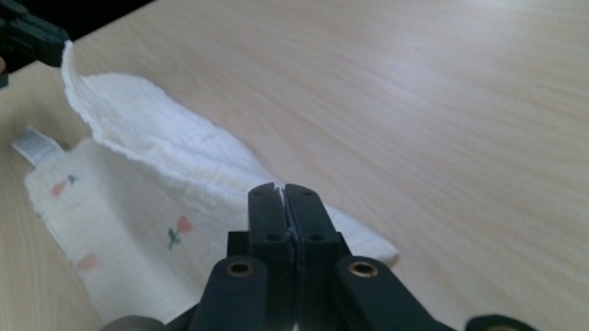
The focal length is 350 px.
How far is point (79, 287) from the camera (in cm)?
23.0
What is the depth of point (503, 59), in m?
0.28
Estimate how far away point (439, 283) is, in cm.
17.8
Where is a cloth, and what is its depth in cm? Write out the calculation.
Location: (140, 197)
Opposite edges: (68, 260), (182, 105)
Size in the image = √((182 − 68)² + (260 − 105)²) = 192 px
True size ≈ 15.7 cm
Depth = focal length × true size ÷ size in the image = 350 × 15.7 ÷ 192 = 28.6 cm
